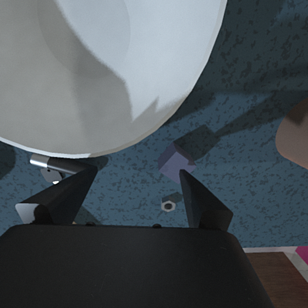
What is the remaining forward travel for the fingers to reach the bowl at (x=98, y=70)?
3.2 cm
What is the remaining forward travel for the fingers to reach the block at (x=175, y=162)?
0.8 cm
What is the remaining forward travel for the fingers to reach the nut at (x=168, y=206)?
3.3 cm
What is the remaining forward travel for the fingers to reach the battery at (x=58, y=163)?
1.9 cm
